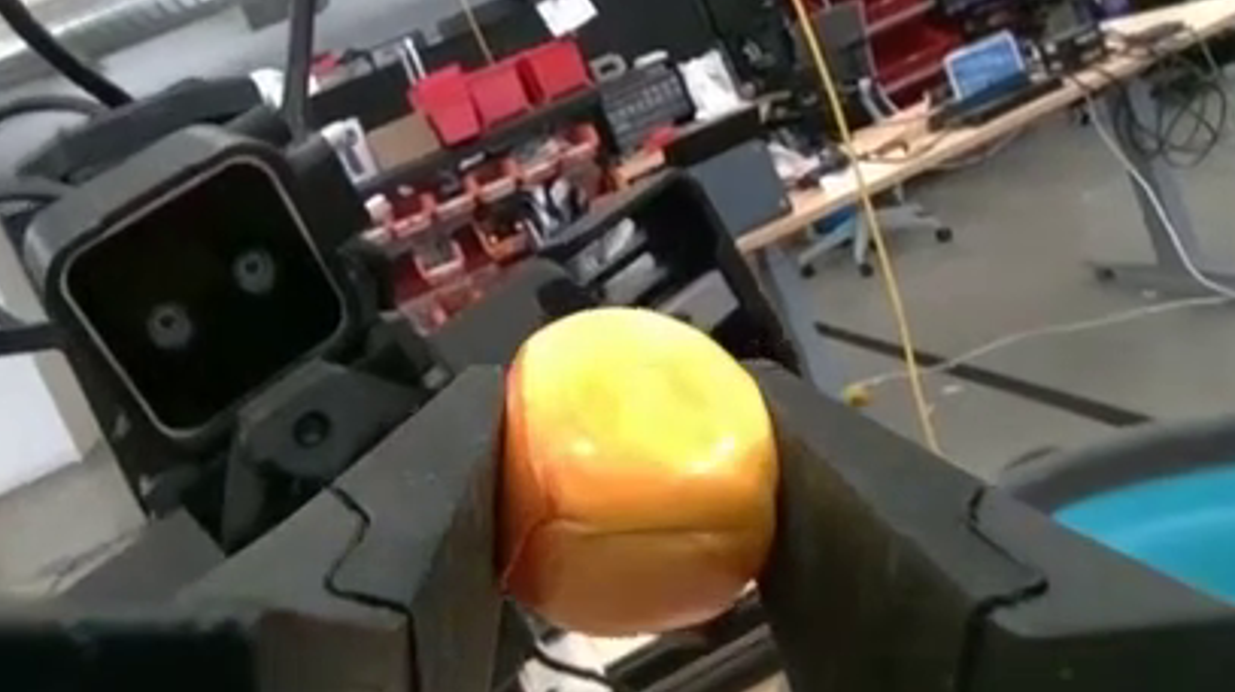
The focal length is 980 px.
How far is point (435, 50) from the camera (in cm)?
509.4
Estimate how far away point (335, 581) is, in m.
0.060
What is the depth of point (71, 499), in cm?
489.3
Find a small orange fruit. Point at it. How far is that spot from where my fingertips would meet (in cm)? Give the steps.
Where the fingertips would meet: pixel (615, 403), depth ~ 10.9 cm
Small orange fruit: pixel (641, 465), depth ~ 8.2 cm
Forward = object depth - fingertip depth = 8.2 - 10.9 = -2.7 cm
Right of the fingertips ~ 0.0 cm
Down from the fingertips ~ 0.1 cm
Straight-line distance = sqrt(forward**2 + right**2 + down**2) = sqrt((-2.7)**2 + 0.0**2 + 0.1**2) = 2.7 cm
